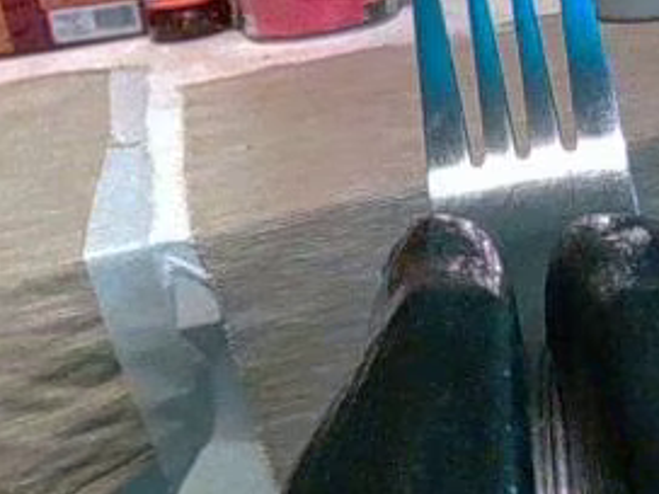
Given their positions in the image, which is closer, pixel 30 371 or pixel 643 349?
pixel 643 349

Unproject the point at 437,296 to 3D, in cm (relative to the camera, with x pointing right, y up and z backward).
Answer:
(0.9, -0.4, -8.2)

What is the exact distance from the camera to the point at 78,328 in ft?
1.128

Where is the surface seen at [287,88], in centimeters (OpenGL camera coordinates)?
(-2.0, 8.0, -50.1)

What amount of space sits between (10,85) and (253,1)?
0.507 ft

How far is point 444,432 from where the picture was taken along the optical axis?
0.217ft

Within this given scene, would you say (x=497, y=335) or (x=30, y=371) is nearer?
(x=497, y=335)

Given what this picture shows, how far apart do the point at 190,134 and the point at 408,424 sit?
400 mm

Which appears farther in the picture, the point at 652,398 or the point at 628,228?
the point at 628,228

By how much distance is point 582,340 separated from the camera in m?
0.076

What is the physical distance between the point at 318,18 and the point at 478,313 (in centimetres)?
54.8

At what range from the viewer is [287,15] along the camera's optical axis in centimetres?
61.1

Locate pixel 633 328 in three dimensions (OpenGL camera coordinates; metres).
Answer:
(0.022, -0.006, -0.071)

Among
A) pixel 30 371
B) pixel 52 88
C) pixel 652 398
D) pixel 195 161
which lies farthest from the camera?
pixel 52 88

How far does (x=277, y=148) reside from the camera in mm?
409

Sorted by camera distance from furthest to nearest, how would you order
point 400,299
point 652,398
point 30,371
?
1. point 30,371
2. point 400,299
3. point 652,398

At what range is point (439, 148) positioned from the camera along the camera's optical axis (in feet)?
0.387

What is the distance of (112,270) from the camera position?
0.341 meters

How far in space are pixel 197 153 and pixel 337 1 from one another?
0.219m

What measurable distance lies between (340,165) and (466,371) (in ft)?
1.005

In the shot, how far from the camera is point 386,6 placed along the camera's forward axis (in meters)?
0.624

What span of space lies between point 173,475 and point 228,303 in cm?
8.6

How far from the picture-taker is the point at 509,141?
0.116 metres
